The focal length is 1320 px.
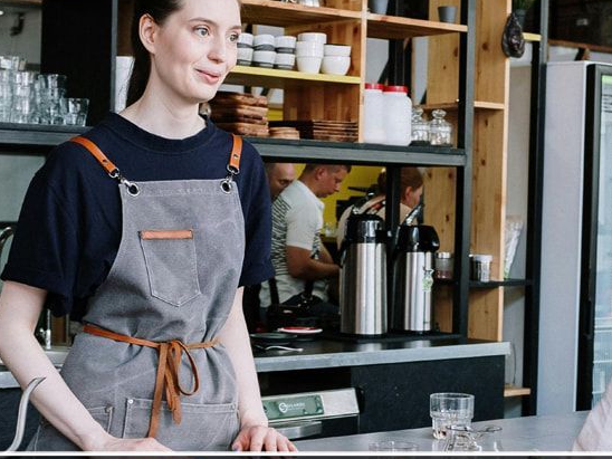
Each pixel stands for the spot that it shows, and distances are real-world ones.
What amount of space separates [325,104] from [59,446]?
2943 millimetres

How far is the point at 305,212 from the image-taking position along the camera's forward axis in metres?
6.26

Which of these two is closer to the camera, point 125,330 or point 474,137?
point 125,330

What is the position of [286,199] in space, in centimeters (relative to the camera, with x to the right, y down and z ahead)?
(-9, -14, 628)

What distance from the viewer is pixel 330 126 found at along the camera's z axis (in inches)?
184

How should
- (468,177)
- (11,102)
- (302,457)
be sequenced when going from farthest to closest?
(468,177) > (11,102) > (302,457)

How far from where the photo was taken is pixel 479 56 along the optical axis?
5.42m

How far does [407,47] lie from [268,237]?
11.4 ft

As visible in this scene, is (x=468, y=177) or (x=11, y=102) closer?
(x=11, y=102)

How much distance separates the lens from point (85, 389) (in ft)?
7.10

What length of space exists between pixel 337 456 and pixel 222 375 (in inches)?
10.7

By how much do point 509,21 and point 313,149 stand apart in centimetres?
119

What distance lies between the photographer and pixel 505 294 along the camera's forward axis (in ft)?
19.3

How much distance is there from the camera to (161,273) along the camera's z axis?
2.18 meters

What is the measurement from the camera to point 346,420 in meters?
4.33

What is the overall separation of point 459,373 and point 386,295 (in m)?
0.41

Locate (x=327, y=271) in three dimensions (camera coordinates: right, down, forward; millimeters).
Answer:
(101, 197, 6128)

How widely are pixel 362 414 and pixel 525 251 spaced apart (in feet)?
5.26

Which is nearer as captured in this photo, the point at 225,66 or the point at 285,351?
the point at 225,66

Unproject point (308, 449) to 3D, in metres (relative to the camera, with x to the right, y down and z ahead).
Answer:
(0.00, 0.38, 2.27)

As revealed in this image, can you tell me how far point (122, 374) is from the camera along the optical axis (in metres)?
2.15

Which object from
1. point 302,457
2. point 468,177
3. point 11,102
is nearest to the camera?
point 302,457

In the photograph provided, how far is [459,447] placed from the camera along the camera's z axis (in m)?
2.01
